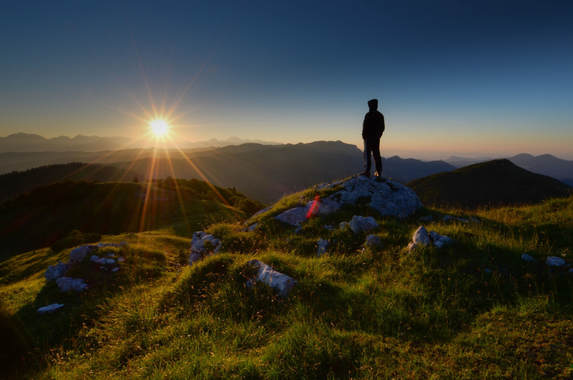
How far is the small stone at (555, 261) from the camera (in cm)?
490.2
